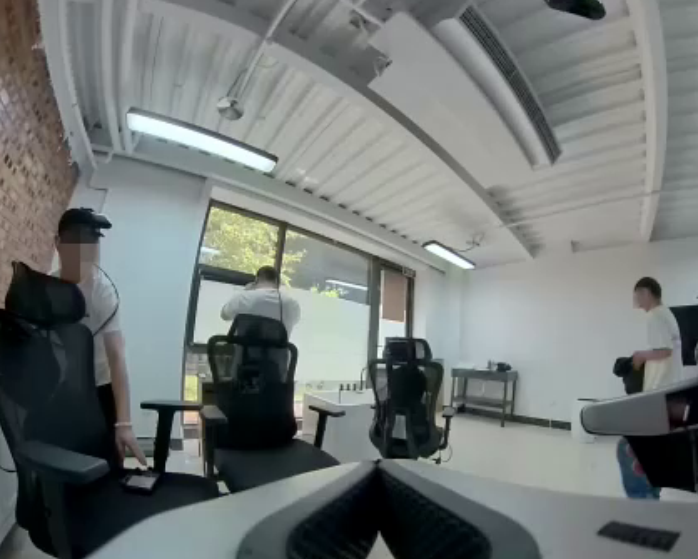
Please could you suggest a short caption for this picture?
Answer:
Three people in a bright workspace
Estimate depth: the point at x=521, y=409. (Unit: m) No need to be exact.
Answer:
3.0 metres.
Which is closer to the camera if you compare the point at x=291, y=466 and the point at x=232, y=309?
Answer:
The point at x=291, y=466.
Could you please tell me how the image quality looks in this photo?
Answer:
The image is a little soft and shows strong wide-angle distortion, though the room is well lit.
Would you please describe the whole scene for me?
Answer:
This is a wide-angle view of a bright room with white walls, a ribbed white ceiling and a brick wall on the left. Three people in light-coloured tops are standing around the room, and several black office chairs are in view. Large windows at the back look out onto greenery.
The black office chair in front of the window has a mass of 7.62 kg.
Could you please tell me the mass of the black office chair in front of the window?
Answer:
7.62 kg
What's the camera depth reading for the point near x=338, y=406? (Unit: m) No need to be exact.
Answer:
1.2 metres.
